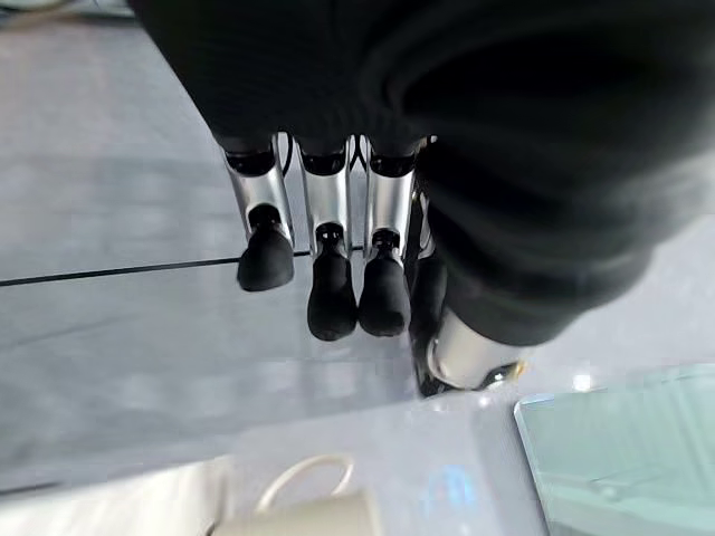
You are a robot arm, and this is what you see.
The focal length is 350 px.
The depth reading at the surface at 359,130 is 0.06 m.
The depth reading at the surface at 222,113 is 0.06 m.
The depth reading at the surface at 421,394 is 0.38 m.
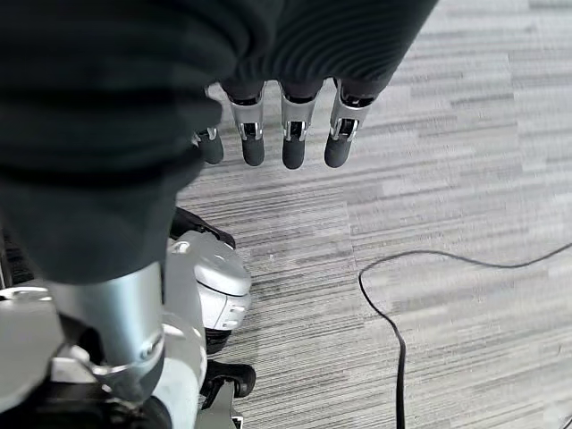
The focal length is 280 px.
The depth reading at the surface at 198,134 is 0.12 m.
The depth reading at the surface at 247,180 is 0.58 m.
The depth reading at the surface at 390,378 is 0.62 m.
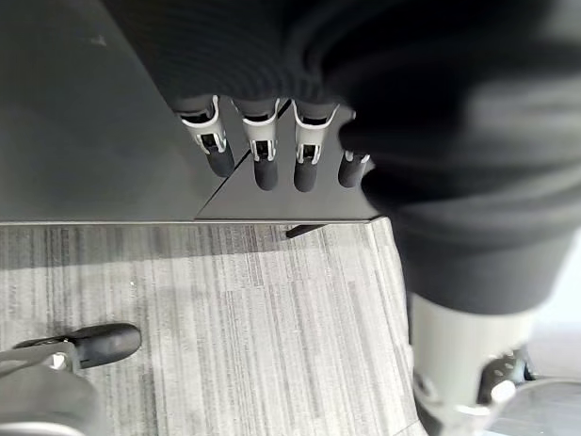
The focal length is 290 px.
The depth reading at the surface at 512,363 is 0.07 m.
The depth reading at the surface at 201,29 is 0.07 m.
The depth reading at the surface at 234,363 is 0.63 m.
